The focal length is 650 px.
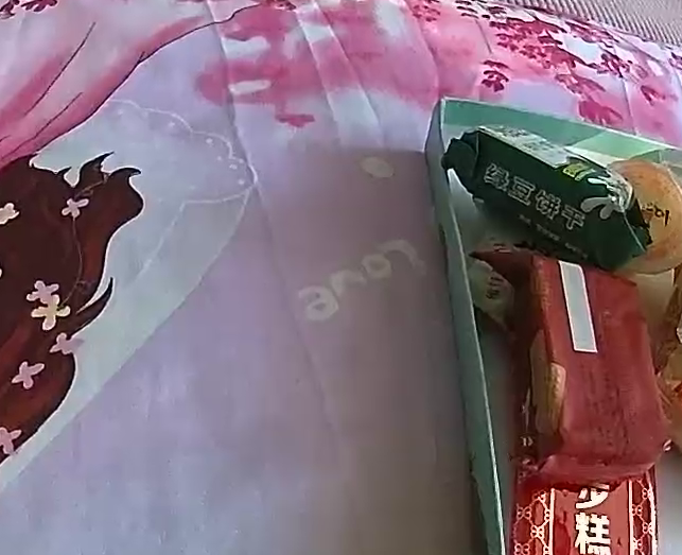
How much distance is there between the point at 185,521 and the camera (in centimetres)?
17.2

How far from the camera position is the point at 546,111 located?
13.27 inches

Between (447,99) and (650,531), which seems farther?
(447,99)

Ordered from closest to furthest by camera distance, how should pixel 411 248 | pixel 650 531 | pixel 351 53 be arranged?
pixel 650 531 → pixel 411 248 → pixel 351 53

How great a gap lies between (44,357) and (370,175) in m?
0.153

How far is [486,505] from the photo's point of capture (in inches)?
6.76

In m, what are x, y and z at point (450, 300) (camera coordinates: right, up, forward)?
(0.041, -0.008, 0.241)

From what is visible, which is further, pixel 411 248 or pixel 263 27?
pixel 263 27

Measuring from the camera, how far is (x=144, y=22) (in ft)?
1.091

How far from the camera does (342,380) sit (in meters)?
0.211

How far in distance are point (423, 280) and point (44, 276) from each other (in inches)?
5.50

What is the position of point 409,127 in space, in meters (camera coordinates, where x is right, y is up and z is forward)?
(0.035, 0.071, 0.305)

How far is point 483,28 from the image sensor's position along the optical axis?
38.3 cm

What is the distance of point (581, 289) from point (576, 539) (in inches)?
2.97

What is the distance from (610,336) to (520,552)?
2.73 inches

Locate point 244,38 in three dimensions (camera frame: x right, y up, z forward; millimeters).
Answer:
(-46, 130, 334)

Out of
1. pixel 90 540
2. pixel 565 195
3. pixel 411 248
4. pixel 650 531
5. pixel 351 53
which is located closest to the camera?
pixel 90 540

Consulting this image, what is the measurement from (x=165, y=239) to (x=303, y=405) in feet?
0.274

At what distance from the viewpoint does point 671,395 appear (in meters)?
0.193

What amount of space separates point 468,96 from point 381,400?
0.190 meters

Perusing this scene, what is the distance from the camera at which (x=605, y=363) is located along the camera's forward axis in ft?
0.603

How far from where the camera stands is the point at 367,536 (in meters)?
0.180

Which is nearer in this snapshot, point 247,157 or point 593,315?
point 593,315
